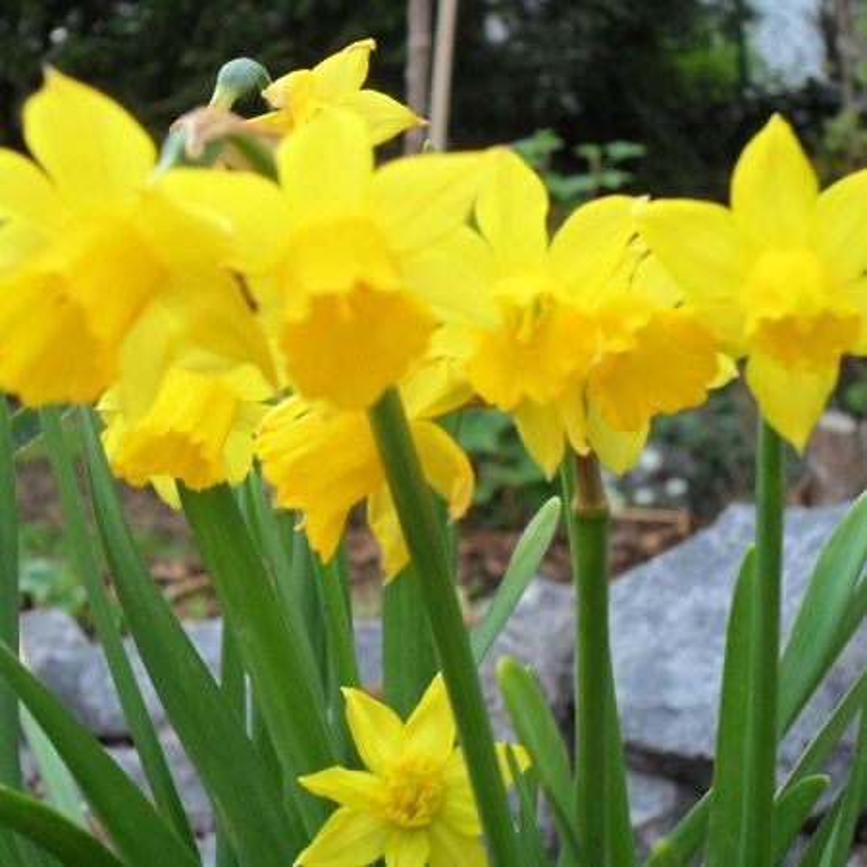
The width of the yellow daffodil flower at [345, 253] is two inches.
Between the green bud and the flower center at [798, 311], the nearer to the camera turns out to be the flower center.
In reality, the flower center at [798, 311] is one inch wide.
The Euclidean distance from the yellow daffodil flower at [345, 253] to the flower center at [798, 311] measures four inches.
